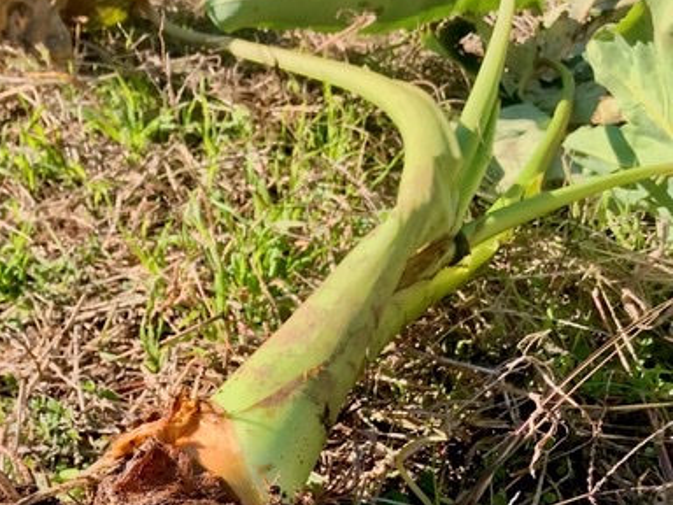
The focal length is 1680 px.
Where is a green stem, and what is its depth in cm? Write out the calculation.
Pixel: (351, 293)
Endpoints: (263, 500), (393, 83)
Apparent size = sqrt((393 - 263)**2 + (500 - 83)**2) = 437 px
Actual size ~ 26.0 cm
Distance = focal length * actual size / apparent size = 1680 * 26.0 / 437 = 100.0 cm
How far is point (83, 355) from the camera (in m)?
1.17
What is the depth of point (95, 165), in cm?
129.7
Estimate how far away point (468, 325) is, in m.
1.15
